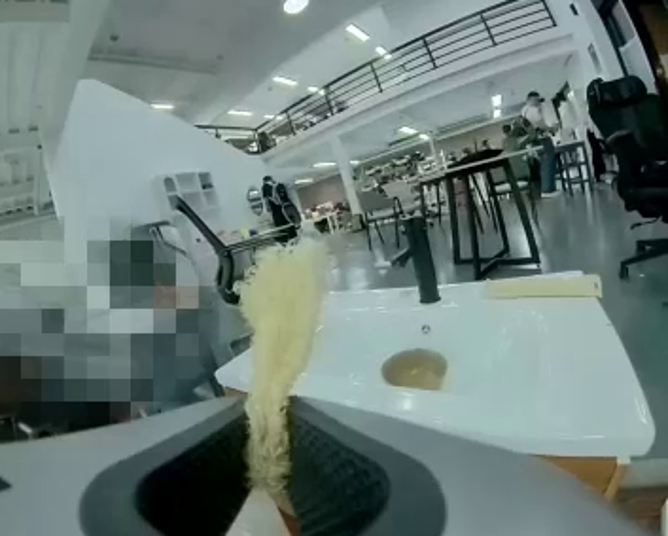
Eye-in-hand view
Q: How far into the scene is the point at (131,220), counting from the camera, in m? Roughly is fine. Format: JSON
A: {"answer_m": 3.1}
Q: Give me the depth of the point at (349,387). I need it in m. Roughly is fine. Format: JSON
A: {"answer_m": 0.4}
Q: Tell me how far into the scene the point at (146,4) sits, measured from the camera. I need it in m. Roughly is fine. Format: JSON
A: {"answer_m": 3.4}
